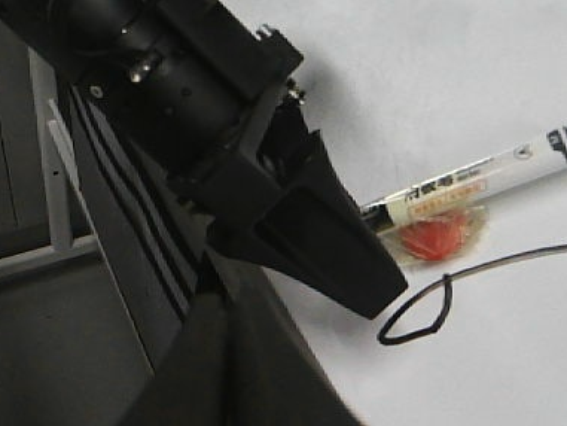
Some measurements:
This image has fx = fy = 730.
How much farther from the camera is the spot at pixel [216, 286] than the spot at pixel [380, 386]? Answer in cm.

~6.7 cm

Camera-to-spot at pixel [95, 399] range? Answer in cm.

~150.6 cm

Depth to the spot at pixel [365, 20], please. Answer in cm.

~36.7 cm

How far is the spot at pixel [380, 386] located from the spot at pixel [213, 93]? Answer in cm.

~13.8 cm

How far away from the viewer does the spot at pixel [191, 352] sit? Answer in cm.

~9.2 cm

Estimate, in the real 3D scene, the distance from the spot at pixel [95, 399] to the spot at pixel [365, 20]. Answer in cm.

~130.5 cm

